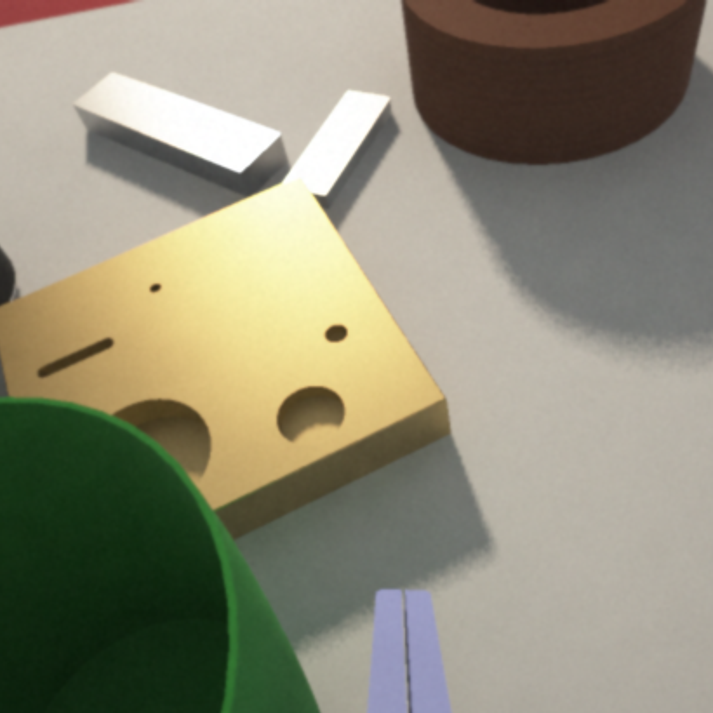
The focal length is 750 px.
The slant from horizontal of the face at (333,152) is 0 deg.
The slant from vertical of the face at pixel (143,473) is 3 deg.
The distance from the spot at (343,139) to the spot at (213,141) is 0.05 meters.
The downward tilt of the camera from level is 52 deg.
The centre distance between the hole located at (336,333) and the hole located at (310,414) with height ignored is 0.03 meters.
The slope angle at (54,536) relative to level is 85 deg.
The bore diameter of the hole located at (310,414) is 0.02 meters.
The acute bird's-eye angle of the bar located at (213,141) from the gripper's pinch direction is 35 deg.
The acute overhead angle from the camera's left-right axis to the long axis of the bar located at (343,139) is 64 deg.
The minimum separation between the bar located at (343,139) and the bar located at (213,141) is 0.01 meters.
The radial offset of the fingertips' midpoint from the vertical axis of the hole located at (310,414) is 0.07 meters.
